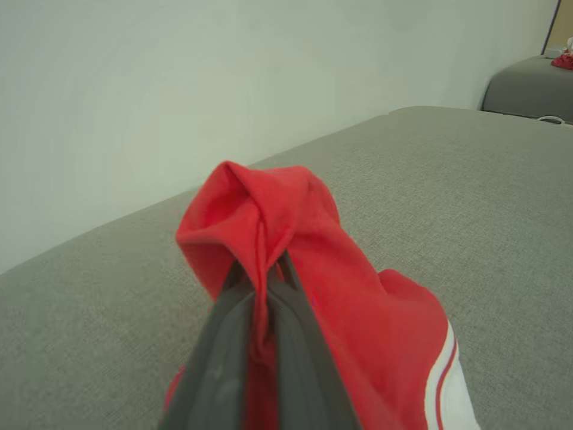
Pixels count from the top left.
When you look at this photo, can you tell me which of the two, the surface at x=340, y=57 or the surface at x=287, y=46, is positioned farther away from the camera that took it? the surface at x=340, y=57
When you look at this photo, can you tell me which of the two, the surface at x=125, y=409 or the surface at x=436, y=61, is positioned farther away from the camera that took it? the surface at x=436, y=61
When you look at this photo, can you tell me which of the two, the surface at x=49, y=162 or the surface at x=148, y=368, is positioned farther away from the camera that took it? the surface at x=49, y=162
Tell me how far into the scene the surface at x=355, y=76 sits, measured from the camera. 570 millimetres
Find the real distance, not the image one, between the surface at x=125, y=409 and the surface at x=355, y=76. 600 millimetres
